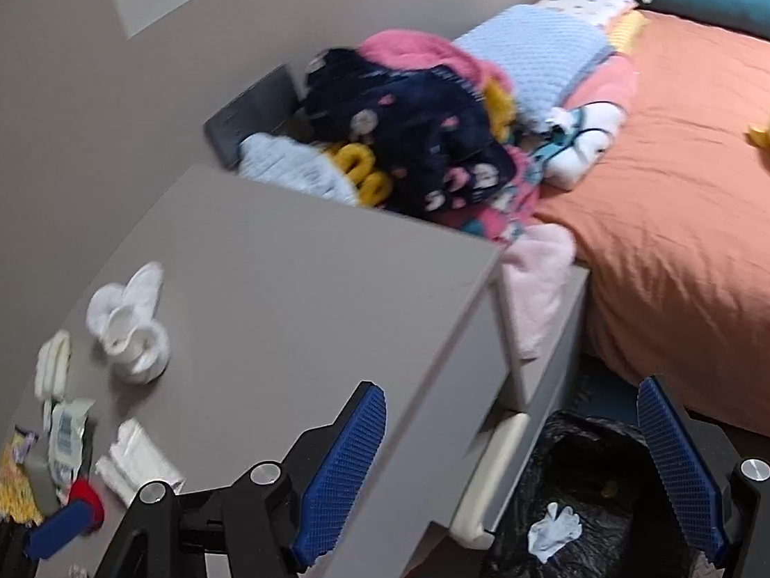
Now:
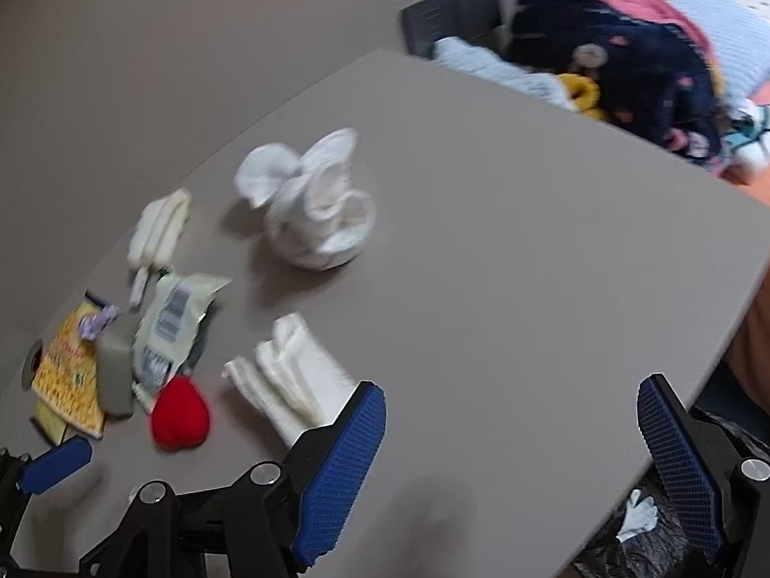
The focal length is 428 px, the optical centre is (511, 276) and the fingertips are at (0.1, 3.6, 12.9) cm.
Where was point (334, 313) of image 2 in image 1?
[163, 414]
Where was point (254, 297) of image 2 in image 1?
[114, 410]
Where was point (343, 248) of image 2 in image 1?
[148, 366]
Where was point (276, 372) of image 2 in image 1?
[123, 464]
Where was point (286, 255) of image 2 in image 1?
[121, 376]
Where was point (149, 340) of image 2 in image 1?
[55, 456]
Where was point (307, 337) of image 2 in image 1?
[141, 435]
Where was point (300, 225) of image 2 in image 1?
[112, 357]
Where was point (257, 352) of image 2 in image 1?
[111, 451]
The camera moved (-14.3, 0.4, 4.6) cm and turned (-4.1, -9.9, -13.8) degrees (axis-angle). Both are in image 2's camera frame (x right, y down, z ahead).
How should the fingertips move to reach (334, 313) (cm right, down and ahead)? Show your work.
Same point in image 1: (163, 414)
Lens distortion: too large to triangulate
Estimated depth ≈ 24.4 cm
Right of the camera ≈ -10.8 cm
Down from the camera ≈ 2.3 cm
From the fingertips = (right, down, depth) − fingertips = (-10.8, 2.3, 24.4) − (0.1, 3.6, 12.9) = (-10.9, -1.3, 11.5) cm
Between the fingers? no
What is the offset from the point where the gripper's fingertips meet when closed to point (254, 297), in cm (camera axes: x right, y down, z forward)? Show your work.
Same point in image 1: (114, 410)
Lens distortion: too large to triangulate
Estimated depth ≈ 25.6 cm
Right of the camera ≈ -17.7 cm
Down from the camera ≈ 1.4 cm
From the fingertips = (right, down, depth) − fingertips = (-17.7, 1.4, 25.6) − (0.1, 3.6, 12.9) = (-17.8, -2.2, 12.7) cm
Between the fingers? no
